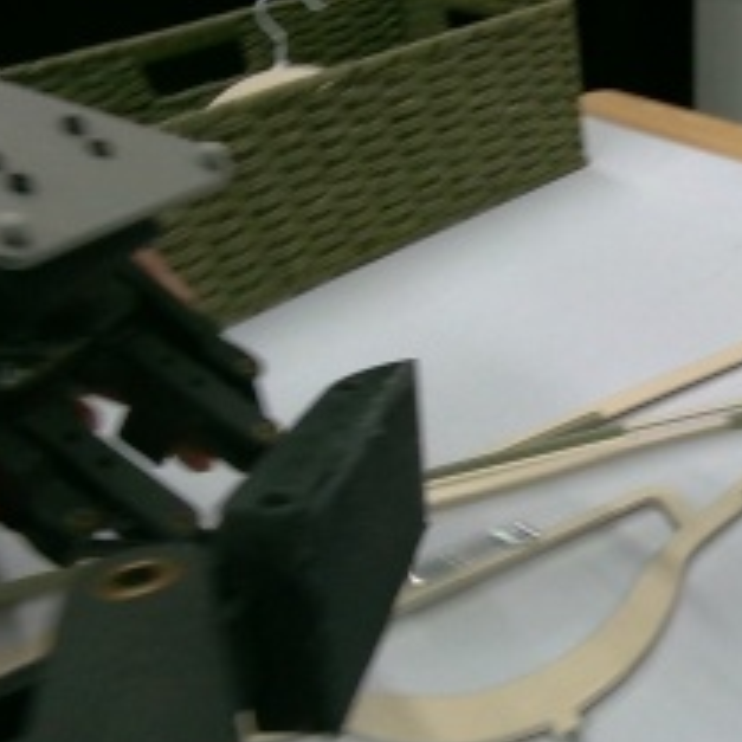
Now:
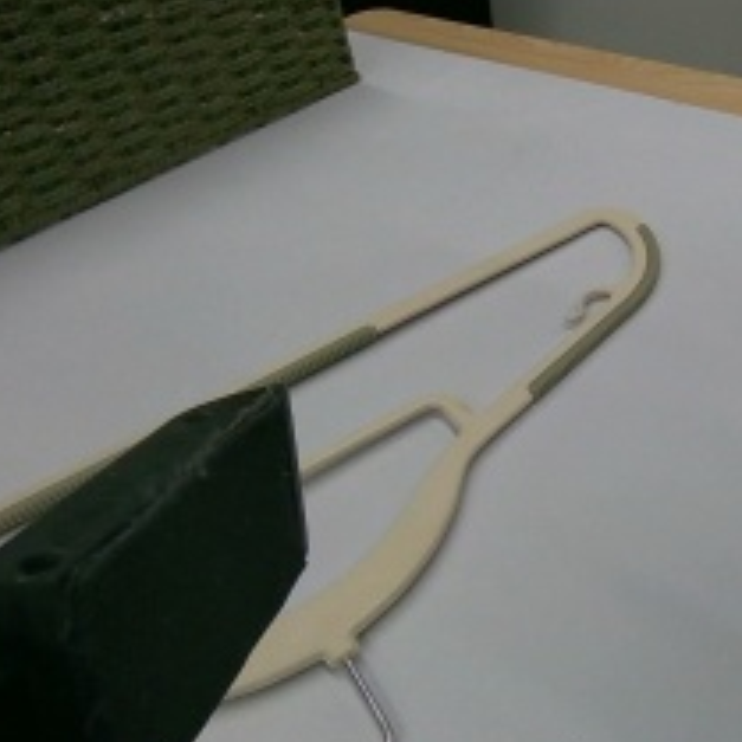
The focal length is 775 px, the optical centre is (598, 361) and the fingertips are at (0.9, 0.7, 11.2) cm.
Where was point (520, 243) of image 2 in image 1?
[741, 343]
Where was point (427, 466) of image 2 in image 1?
[648, 557]
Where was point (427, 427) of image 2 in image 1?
[648, 518]
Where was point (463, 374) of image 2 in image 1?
[683, 470]
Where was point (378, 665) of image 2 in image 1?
out of view
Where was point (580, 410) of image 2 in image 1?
out of view
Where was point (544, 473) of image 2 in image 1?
out of view
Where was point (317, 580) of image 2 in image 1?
[547, 649]
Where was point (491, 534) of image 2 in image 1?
[706, 634]
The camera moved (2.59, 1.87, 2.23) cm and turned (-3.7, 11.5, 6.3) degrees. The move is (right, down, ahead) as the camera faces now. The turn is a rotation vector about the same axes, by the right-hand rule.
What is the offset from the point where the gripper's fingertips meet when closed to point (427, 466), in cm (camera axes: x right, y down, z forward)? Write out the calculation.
Match in image 1: (648, 557)
Lens distortion: small
Corrected for the turn = (648, 557) rotated by (3.7, -11.5, -6.3) degrees = (511, 507)
Parallax in x = 511 - 427 = 84 px
Pixels from centre = 511 - 598 = -87 px
Depth = (focal length * move right - pixels from centre * move ahead) / parallax = (775 * 2.59 - (-87) * 2.23) / 84 = (2007.25 - (-194.01)) / 84 = 2201.26 / 84 = 26.2 cm
Right of the camera = (x - centre x) * depth / focal length = (427 - 598) * 26.2 / 775 = -5.8 cm
Down from the camera = (y - centre y) * depth / focal length = (466 - 361) * 26.2 / 775 = 3.5 cm
Offset = (right, down, depth) - fingertips = (-5.8, 3.5, 26.2) - (0.9, 0.7, 11.2) = (-6.7, 2.8, 15.0) cm
Between the fingers? no
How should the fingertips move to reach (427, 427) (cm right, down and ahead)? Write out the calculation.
Match in image 1: (648, 518)
Lens distortion: small
Corrected for the turn = (648, 518) rotated by (3.7, -11.5, -6.3) degrees = (506, 469)
Parallax in x = 506 - 427 = 79 px
Pixels from centre = 506 - 598 = -92 px
Depth = (focal length * move right - pixels from centre * move ahead) / parallax = (775 * 2.59 - (-92) * 2.23) / 79 = (2007.25 - (-205.16)) / 79 = 2212.41 / 79 = 28.0 cm
Right of the camera = (x - centre x) * depth / focal length = (427 - 598) * 28.0 / 775 = -6.2 cm
Down from the camera = (y - centre y) * depth / focal length = (427 - 361) * 28.0 / 775 = 2.4 cm
Offset = (right, down, depth) - fingertips = (-6.2, 2.4, 28.0) - (0.9, 0.7, 11.2) = (-7.1, 1.7, 16.8) cm
Between the fingers? no
